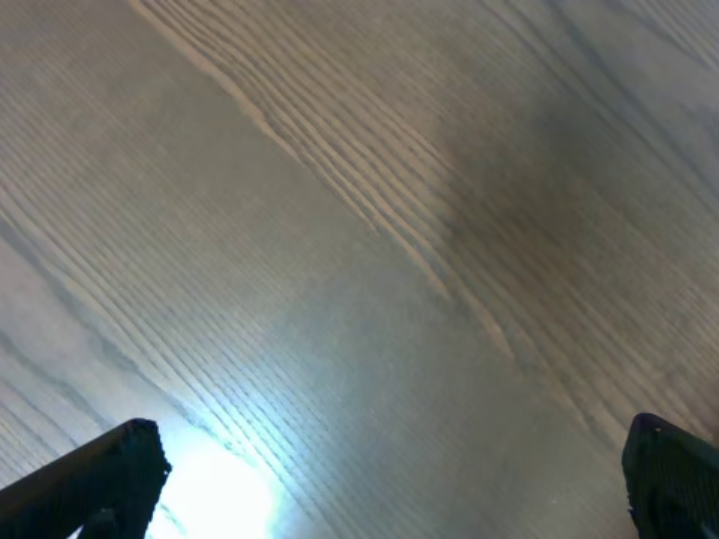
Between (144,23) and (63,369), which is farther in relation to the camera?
(144,23)

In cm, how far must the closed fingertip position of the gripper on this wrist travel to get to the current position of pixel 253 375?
27.6

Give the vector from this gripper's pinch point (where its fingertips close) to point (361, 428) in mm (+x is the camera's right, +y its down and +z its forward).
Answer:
(-2, 81, 256)

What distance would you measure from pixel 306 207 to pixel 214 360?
0.131 meters

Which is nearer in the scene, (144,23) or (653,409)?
(653,409)

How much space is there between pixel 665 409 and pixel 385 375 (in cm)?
21.2

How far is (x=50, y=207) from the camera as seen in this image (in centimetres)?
37.4

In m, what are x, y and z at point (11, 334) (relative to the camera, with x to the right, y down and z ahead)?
(-0.252, 0.047, 0.362)

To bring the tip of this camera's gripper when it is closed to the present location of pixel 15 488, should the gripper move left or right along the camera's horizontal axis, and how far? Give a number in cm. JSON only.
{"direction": "left", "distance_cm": 5.1}

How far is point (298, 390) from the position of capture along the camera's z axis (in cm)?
35.5

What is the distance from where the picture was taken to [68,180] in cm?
37.7

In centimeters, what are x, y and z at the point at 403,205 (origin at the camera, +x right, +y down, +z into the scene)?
(3.4, -4.9, 37.2)

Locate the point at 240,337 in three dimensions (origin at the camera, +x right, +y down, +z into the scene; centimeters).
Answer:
(-8.6, 5.0, 36.0)

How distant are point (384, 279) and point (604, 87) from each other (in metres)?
0.238

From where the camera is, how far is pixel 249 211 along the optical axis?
0.372 metres

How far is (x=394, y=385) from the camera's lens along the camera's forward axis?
1.162ft

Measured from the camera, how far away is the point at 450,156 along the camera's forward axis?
0.377 metres

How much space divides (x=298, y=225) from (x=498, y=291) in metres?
0.158

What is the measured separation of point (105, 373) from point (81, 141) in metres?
0.177

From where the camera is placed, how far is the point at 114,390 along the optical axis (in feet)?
1.167

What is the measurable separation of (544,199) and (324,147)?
176 millimetres

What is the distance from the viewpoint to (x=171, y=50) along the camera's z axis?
39.0cm

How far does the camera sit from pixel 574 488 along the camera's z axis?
1.128 ft

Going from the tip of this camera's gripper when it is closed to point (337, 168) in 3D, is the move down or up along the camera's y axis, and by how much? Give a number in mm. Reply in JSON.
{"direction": "up", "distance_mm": 112}
